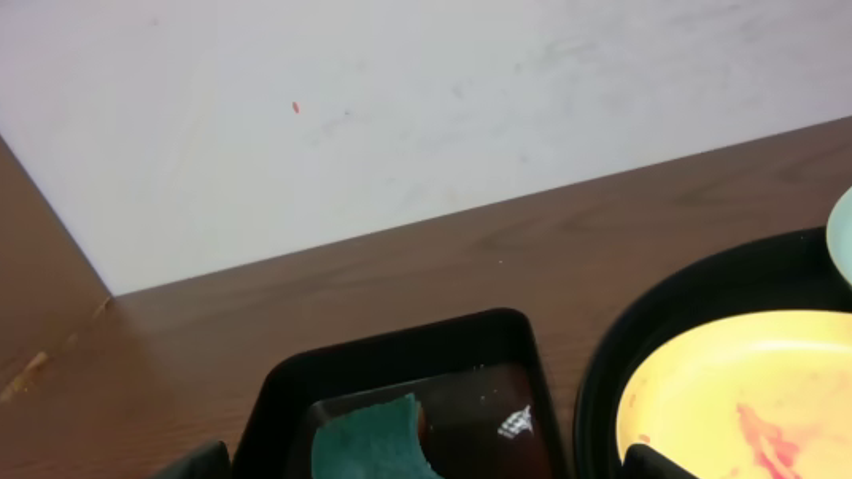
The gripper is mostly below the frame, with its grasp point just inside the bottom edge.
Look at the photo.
Query: Is the yellow plate at (779, 422) sitting left or right of the fingertips?
Result: That's right.
Query: Project the fingertip-to-yellow plate at (779, 422) vector onto the approach axis: how long is it?
Result: 13.6 cm from the fingertips.
